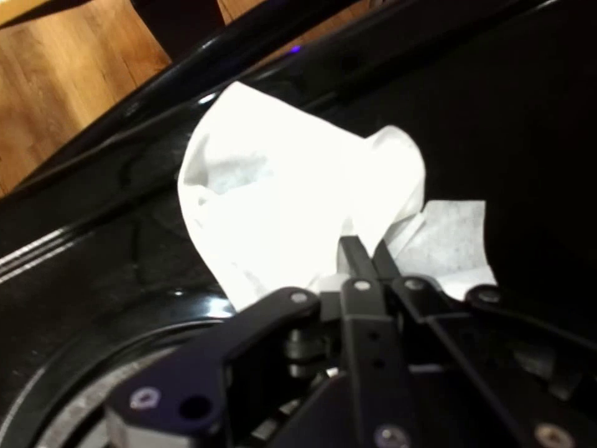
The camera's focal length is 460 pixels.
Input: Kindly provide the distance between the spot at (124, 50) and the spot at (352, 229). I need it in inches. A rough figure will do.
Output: 45 inches
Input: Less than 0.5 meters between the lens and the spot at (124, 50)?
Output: nope
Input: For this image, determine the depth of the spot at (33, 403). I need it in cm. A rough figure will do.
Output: 17 centimeters
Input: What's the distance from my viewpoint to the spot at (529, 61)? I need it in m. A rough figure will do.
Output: 0.18 meters
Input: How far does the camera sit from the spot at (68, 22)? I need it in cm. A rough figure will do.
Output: 112 centimeters
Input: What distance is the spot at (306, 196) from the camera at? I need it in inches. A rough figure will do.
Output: 7 inches
